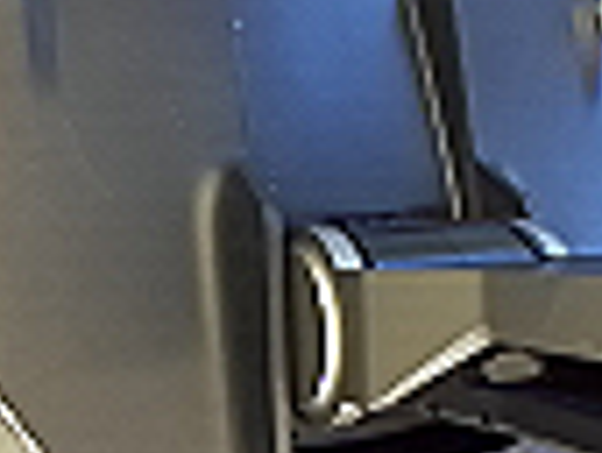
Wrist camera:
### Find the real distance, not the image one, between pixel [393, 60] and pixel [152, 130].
It's about 23.6 cm.

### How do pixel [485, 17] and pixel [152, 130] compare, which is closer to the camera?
Pixel [152, 130] is closest.

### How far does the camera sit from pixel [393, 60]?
It's about 55.9 cm away.

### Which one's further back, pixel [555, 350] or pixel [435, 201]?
Farther: pixel [435, 201]

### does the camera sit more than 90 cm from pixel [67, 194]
No.

